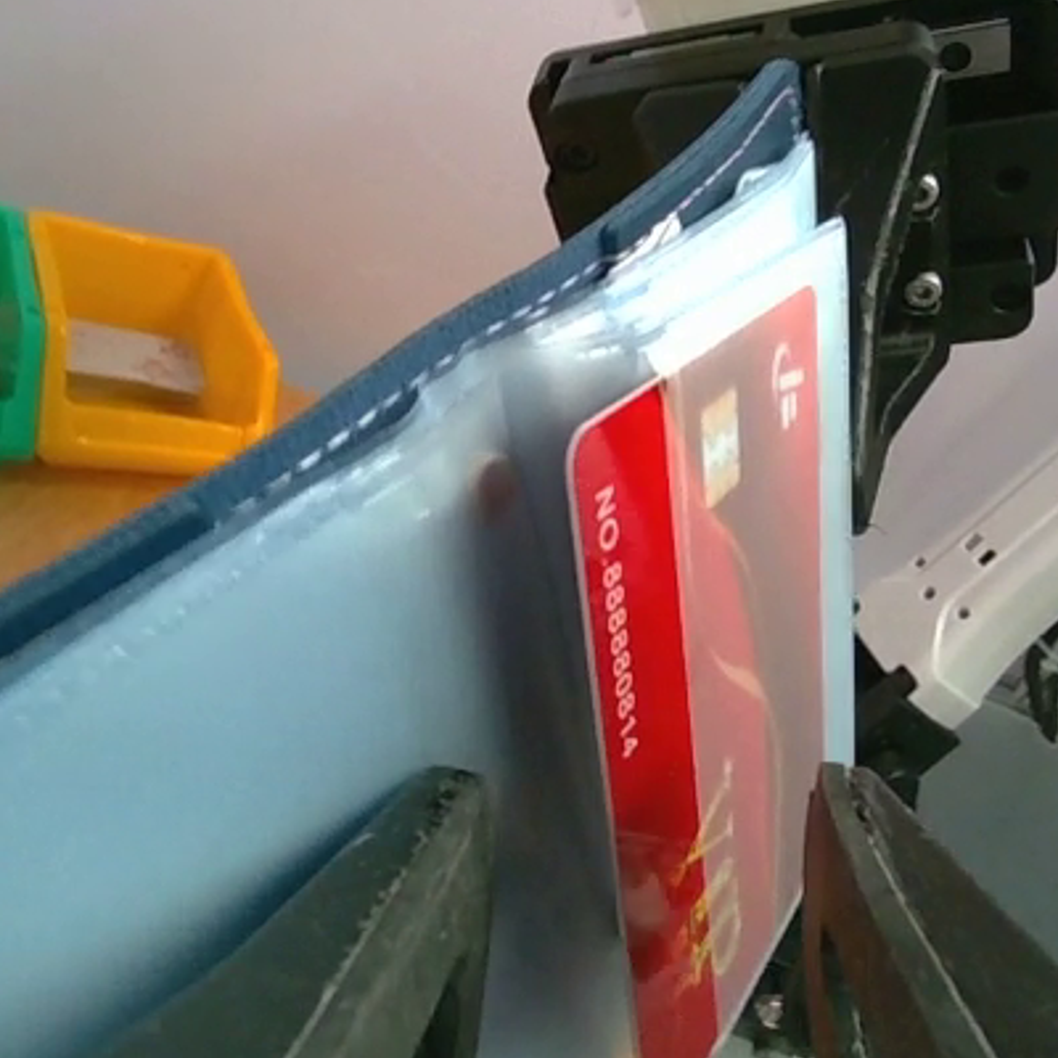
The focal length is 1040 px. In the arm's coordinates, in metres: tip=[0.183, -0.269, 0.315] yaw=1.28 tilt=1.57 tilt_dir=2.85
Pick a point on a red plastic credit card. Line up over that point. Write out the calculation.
Red plastic credit card: pixel (691, 472)
Going straight down, the gripper lands at: (646, 824)
Offset right in the image ≈ -0.009 m (as if seen from straight overhead; perspective puts the point's pixel right of the landing spot)
Offset up in the image ≈ 0.012 m
Image right, in the arm's axes = (cos(yaw), sin(yaw)) = (cos(1.28), sin(1.28)) = (0.287, 0.958)
Image up, in the arm's axes = (-sin(yaw), cos(yaw)) = (-0.958, 0.287)
Move = offset right × image right + offset up × image up = -0.009 × (0.287, 0.958) + 0.012 × (-0.958, 0.287) = (-0.014, -0.005) m
Target = tip + move = (0.183, -0.269) + (-0.014, -0.005) = (0.169, -0.274) m
Length of the move = √((-0.014)² + (-0.005)²) = 0.015 m
Lined up already (within 0.02 m)? 0.015 < 0.02, so yes
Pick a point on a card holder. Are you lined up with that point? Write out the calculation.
Card holder: pixel (70, 794)
Going straight down, the gripper lands at: (646, 824)
Offset right in the image ≈ -0.043 m
Offset up in the image ≈ -0.023 m (as if seen from straight overhead; perspective puts the point's pixel above the landing spot)
Image right, in the arm's axes = (cos(yaw), sin(yaw)) = (cos(1.28), sin(1.28)) = (0.287, 0.958)
Image up, in the arm's axes = (-sin(yaw), cos(yaw)) = (-0.958, 0.287)
Move = offset right × image right + offset up × image up = -0.043 × (0.287, 0.958) + (-0.023) × (-0.958, 0.287) = (0.010, -0.048) m
Target = tip + move = (0.183, -0.269) + (0.010, -0.048) = (0.193, -0.317) m
Length of the move = √(0.010² + (-0.048)²) = 0.049 m
Lined up (within 0.02 m)? 0.049 ≥ 0.02, so no
